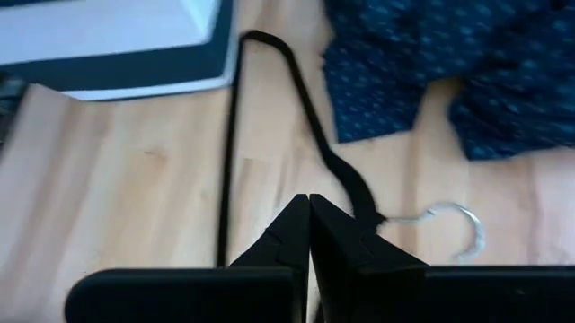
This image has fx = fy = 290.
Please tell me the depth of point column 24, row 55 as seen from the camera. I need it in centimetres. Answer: It's roughly 25.7 centimetres from the lens.
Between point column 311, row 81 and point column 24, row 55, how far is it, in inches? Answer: Close to 10.6 inches.
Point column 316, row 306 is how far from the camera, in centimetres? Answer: Depth: 27.3 centimetres.
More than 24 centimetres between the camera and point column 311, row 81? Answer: Yes.
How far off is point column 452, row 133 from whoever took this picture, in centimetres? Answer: 28.5 centimetres.
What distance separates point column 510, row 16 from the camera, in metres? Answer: It's about 0.221 metres away.
